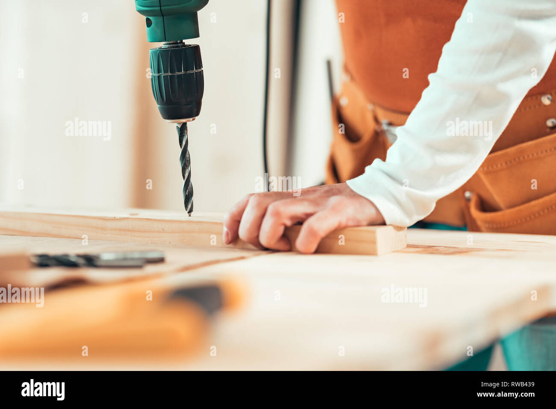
**Question:** Longest visible extent of the black drill housing at 177,80?
**Answer:** close to 64 millimetres

**Question:** What's the actual width across the black drill housing at 177,80?
**Answer:** Probably around 44 millimetres.

